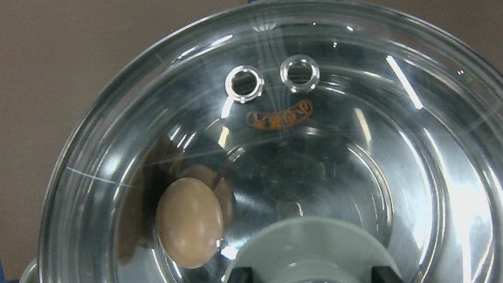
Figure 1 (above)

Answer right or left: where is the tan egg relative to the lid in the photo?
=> left
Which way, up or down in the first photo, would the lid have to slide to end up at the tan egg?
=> down
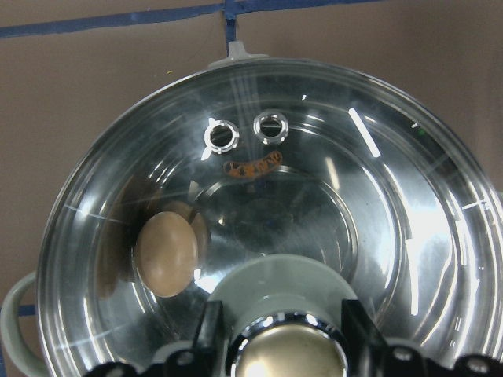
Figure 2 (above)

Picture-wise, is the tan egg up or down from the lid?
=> down
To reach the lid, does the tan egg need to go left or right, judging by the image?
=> right
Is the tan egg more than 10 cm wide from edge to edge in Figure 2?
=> no
